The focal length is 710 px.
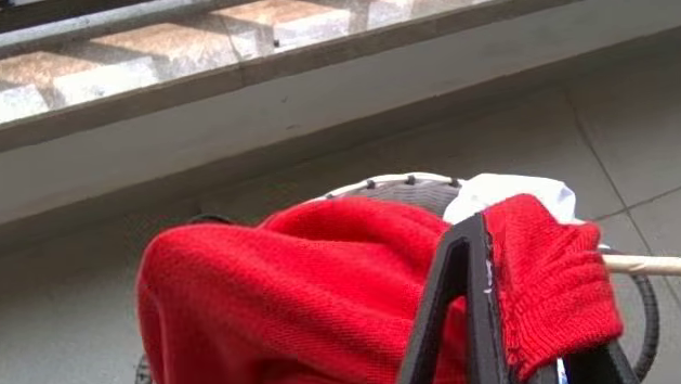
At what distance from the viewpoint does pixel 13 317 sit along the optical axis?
0.90 metres

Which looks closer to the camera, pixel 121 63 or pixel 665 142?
pixel 121 63

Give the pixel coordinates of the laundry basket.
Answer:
(393,189)

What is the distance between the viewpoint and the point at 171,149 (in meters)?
0.93

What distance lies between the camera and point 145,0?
804mm

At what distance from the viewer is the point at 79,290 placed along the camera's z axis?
0.93 metres

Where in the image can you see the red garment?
(263, 314)

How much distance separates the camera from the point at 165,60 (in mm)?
842

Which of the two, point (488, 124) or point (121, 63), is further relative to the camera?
point (488, 124)

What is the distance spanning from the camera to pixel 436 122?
1.11 m

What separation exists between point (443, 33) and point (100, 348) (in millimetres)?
594

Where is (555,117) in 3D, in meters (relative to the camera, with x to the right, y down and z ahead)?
(0.356, -0.122, 1.141)

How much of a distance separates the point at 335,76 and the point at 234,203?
235mm

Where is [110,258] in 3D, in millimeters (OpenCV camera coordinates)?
(-293, 89, 954)

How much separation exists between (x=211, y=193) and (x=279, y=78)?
21.8cm

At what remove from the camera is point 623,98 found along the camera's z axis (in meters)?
1.17

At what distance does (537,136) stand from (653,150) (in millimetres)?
202

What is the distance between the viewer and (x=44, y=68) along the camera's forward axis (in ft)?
2.70
